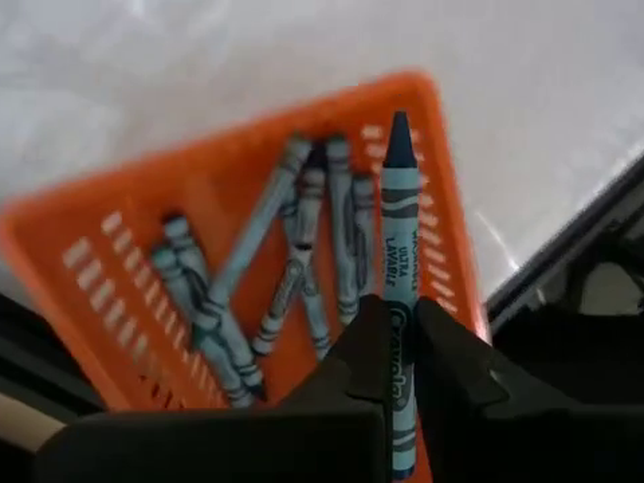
- The surface at <264, 295> — depth?
- Roughly 16.5 centimetres.
- Please tell me the depth of the surface at <553, 70> as seen from the camera.
- Roughly 16.0 centimetres.
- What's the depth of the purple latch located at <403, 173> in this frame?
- I don't see the purple latch anywhere in the frame.
- Can the camera see the blue crayon right now? True or false?
- True.
